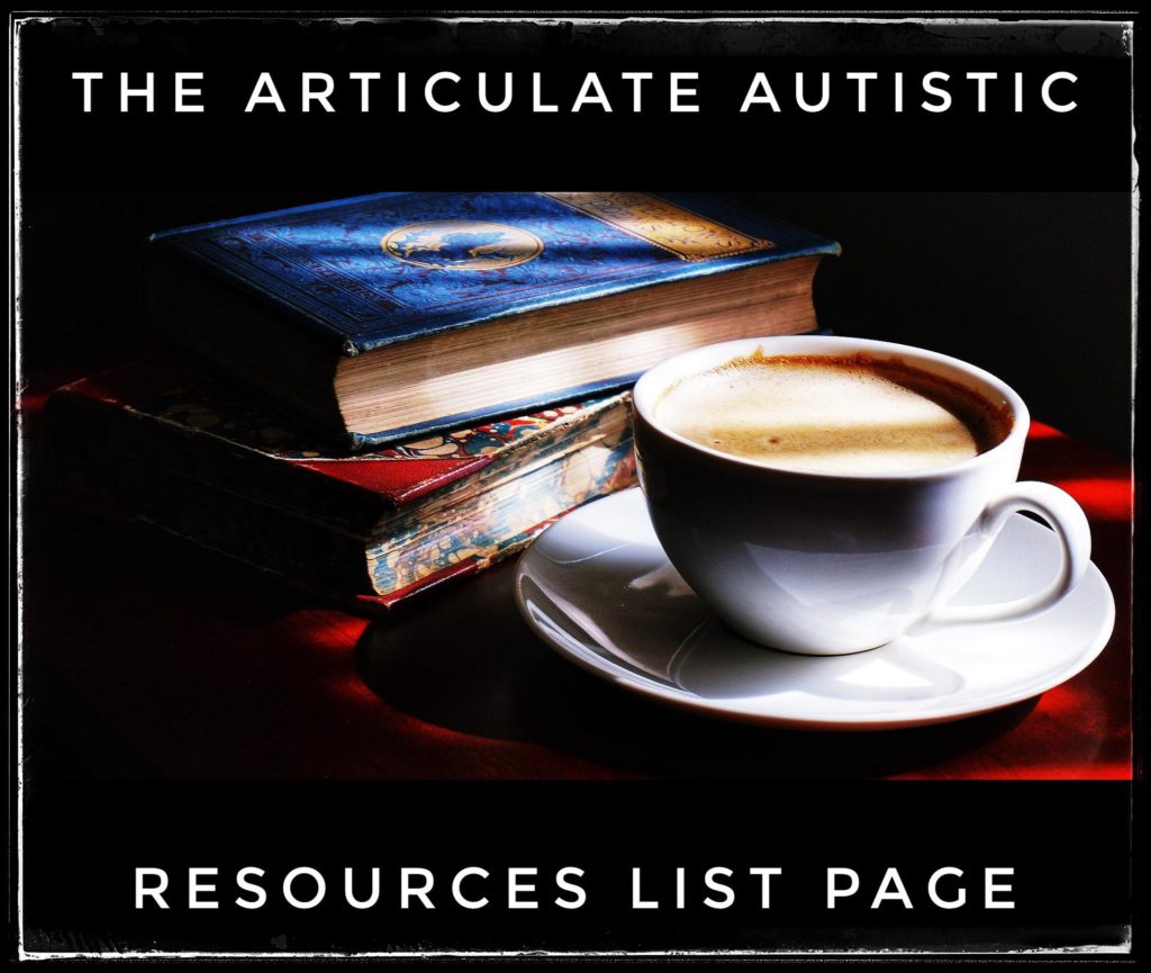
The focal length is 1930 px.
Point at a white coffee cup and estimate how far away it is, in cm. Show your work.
Position in the image: (841, 519)
Endpoints: (647, 497), (1089, 546)
Size in pixels = √((1089 − 647)² + (546 − 497)²) = 445 px
Real size ≈ 10.9 cm
Distance = focal length × real size / size in pixels = 1930 × 10.9 / 445 = 47.3 cm
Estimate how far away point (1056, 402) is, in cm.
73.7
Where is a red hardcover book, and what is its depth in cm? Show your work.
Position in the image: (323, 486)
Endpoints: (55, 458), (631, 482)
Size in pixels = √((631 − 55)² + (482 − 458)²) = 576 px
Real size ≈ 16.4 cm
Distance = focal length × real size / size in pixels = 1930 × 16.4 / 576 = 55.0 cm
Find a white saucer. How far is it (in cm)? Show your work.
Position in the image: (751, 682)
Endpoints: (520, 609), (1091, 659)
Size in pixels = √((1091 − 520)² + (659 − 609)²) = 573 px
Real size ≈ 14.7 cm
Distance = focal length × real size / size in pixels = 1930 × 14.7 / 573 = 49.5 cm
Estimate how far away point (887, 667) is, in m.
0.489
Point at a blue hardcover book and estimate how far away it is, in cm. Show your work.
Position in the image: (472, 298)
Endpoints: (154, 317), (835, 252)
Size in pixels = √((835 − 154)² + (317 − 252)²) = 684 px
Real size ≈ 20.8 cm
Distance = focal length × real size / size in pixels = 1930 × 20.8 / 684 = 58.7 cm
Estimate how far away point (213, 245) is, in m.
0.596
